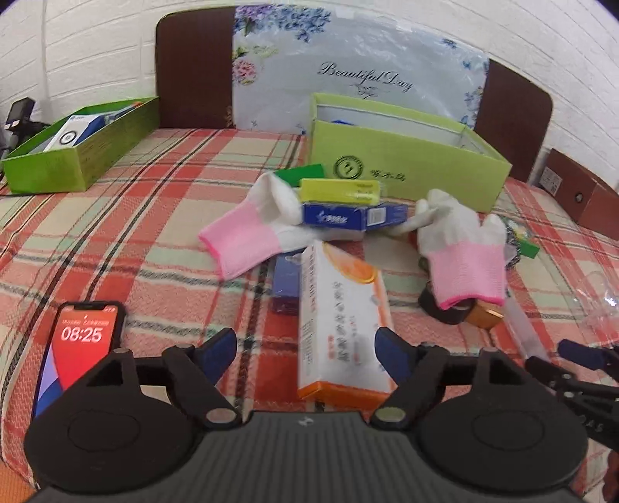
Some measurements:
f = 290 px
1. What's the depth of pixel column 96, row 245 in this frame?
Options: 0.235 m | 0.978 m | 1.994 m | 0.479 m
0.235 m
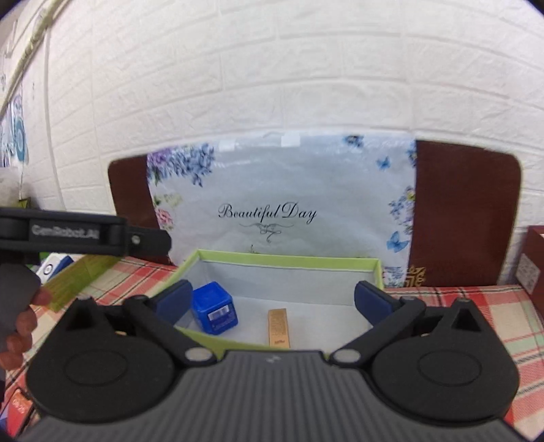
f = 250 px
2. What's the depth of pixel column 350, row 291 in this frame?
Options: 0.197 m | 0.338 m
0.338 m
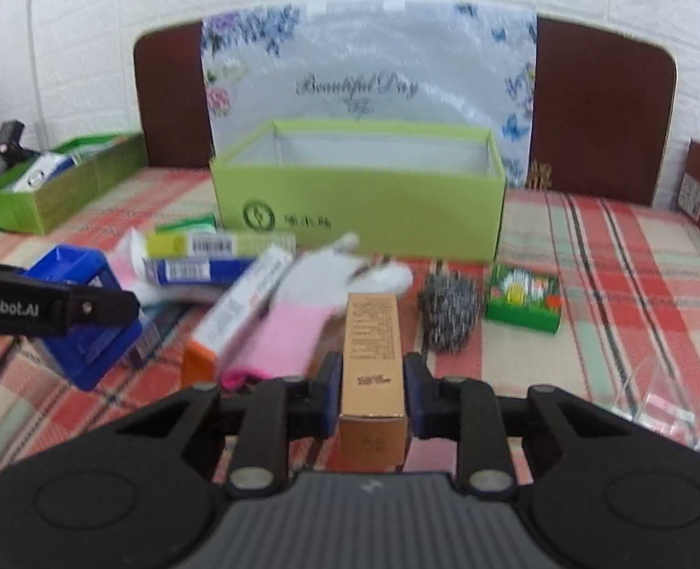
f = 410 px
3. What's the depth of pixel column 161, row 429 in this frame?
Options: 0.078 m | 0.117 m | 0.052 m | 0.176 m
0.078 m
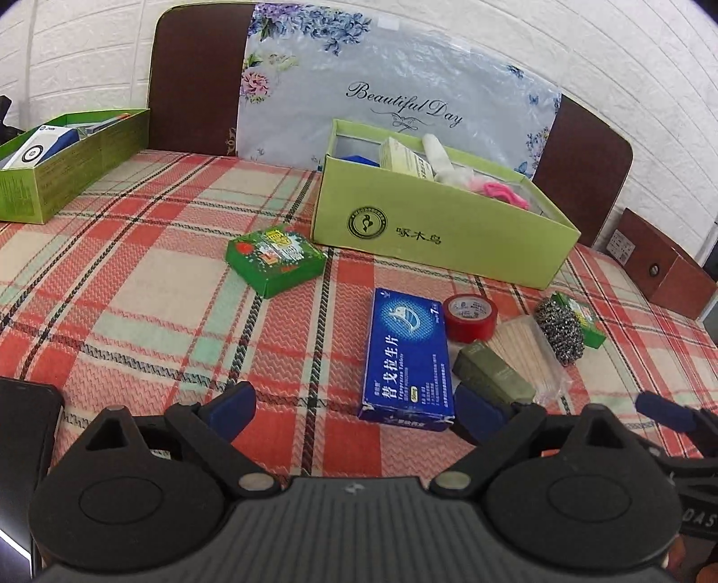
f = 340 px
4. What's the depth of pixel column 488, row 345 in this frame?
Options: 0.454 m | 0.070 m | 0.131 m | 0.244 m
0.244 m
